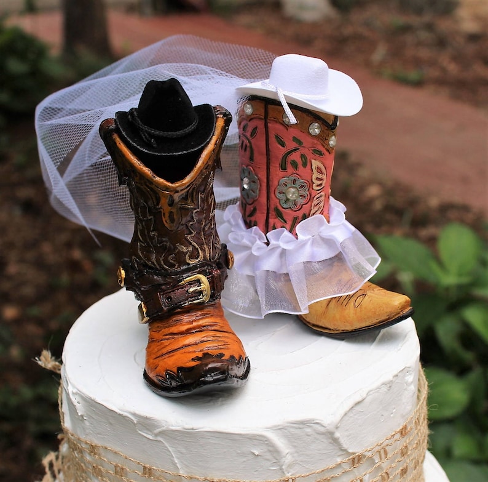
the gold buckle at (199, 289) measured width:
12 mm.
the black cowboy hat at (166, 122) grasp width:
40 mm.
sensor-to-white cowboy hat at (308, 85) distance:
418 mm.
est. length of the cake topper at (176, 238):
131 mm.
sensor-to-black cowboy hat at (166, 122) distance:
394 mm.
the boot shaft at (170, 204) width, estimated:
47 mm.
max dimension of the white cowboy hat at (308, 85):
54 mm.
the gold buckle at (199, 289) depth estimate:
410 mm.
